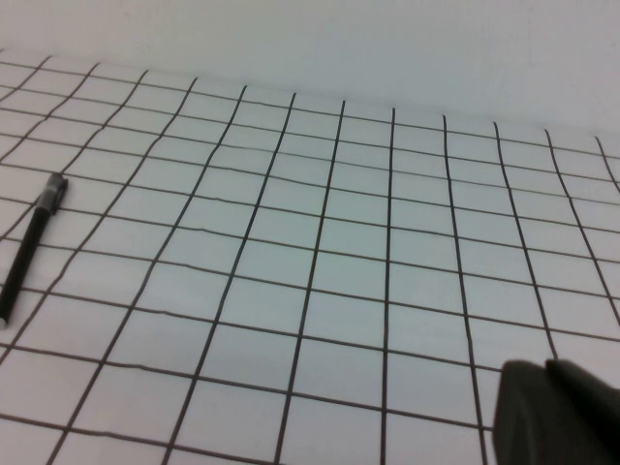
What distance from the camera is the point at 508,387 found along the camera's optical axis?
0.366 ft

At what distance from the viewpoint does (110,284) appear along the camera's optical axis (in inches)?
15.56

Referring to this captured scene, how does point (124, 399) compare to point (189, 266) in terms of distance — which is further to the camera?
point (189, 266)

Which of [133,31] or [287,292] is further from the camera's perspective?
[133,31]

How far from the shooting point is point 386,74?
62.4 centimetres

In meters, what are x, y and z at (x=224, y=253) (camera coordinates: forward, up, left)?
(0.433, -0.006, 0.062)

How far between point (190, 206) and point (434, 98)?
1.016 ft

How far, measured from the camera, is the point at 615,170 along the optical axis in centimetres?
59.7

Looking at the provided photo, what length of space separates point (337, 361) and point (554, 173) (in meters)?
0.34

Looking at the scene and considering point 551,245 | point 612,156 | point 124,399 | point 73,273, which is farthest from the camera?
point 612,156

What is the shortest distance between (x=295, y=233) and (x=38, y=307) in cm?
18.9

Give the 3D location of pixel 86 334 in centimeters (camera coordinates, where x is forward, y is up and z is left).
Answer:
(36.0, -5.4, 13.5)

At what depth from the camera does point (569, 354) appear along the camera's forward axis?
1.300 feet

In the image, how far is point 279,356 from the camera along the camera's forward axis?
36.4 centimetres

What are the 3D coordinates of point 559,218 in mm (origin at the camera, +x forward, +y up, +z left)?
(520, 24, -221)

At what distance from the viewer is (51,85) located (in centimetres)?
60.4

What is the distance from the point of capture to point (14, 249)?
1.344ft

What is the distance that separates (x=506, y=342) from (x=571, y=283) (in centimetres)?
9.5

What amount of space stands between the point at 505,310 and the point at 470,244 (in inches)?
2.86

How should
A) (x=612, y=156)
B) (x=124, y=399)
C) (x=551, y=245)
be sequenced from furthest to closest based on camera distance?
(x=612, y=156) > (x=551, y=245) > (x=124, y=399)

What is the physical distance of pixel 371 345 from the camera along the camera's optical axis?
14.97 inches

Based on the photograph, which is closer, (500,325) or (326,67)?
(500,325)

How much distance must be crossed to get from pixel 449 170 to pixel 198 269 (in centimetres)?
27.3
